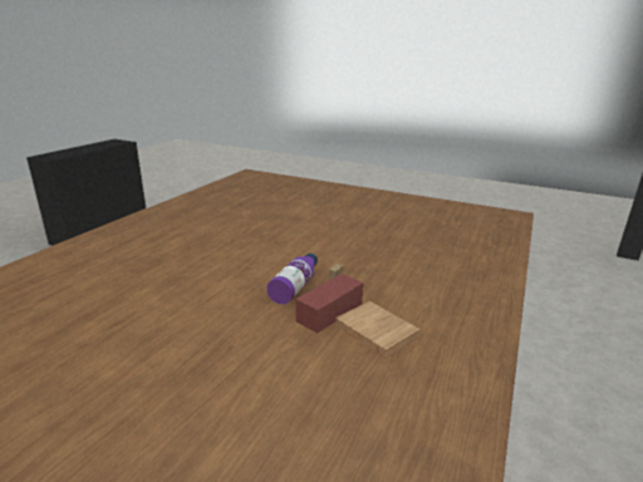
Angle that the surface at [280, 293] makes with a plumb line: 0 degrees
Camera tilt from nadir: 66 degrees
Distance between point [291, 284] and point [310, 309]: 9 cm
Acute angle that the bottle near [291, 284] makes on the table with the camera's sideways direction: 67 degrees
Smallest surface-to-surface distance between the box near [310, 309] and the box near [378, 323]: 1 cm
